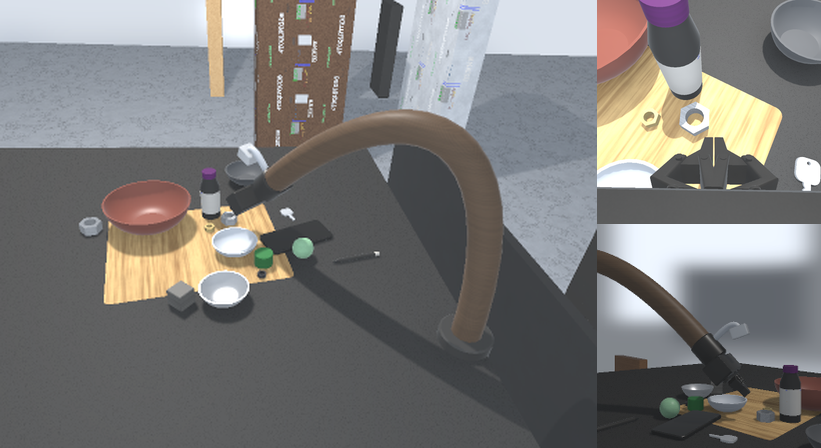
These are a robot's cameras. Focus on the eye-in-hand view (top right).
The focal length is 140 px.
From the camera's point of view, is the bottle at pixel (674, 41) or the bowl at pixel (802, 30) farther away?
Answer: The bowl.
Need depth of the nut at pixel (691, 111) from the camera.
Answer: Roughly 16.9 centimeters.
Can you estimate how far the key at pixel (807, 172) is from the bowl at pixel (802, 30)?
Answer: Roughly 20.9 centimeters.
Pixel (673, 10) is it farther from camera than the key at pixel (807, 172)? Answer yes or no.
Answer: No.
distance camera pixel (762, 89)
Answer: Roughly 19.2 centimeters.
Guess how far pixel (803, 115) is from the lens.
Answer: Roughly 18.0 centimeters.
